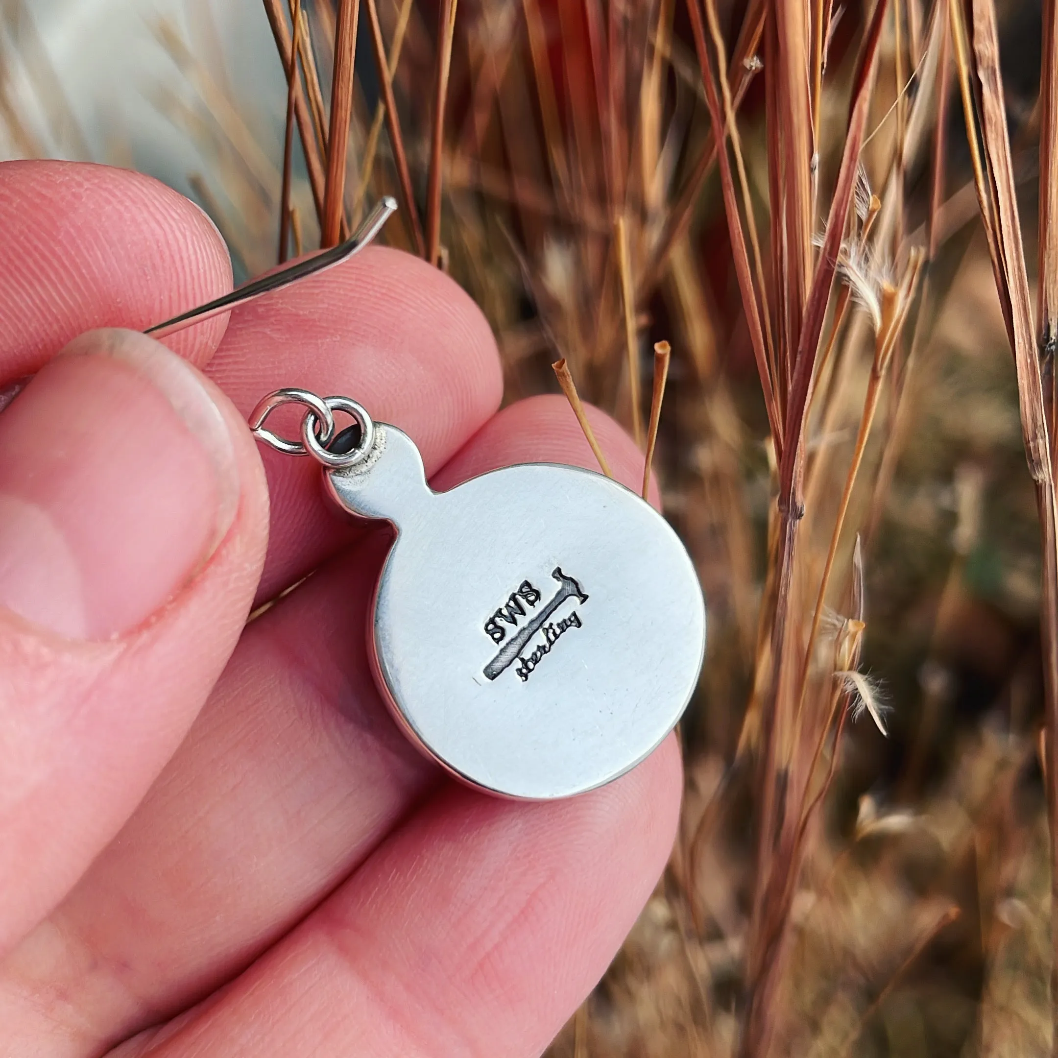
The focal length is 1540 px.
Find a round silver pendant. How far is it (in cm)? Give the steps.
Position in the image: (528, 620)
Edges: (363, 461), (658, 744)
Span in the image = sqrt((658 - 363)^2 + (744 - 461)^2) = 409 px
True span ≈ 2.6 cm
Depth = focal length * true span / span in the image = 1540 * 2.6 / 409 = 9.8 cm
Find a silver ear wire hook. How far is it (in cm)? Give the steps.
Position in the image: (286, 273)
Edges: (153, 336), (396, 209)
Span in the image = sqrt((396 - 153)^2 + (336 - 209)^2) = 274 px
True span ≈ 1.5 cm
Depth = focal length * true span / span in the image = 1540 * 1.5 / 274 = 8.4 cm
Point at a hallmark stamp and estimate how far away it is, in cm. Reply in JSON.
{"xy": [533, 626], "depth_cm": 9.9}
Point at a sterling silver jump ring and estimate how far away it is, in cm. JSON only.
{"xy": [292, 398], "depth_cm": 9.5}
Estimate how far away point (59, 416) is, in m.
0.082
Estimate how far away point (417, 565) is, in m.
0.099
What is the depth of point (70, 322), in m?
0.094
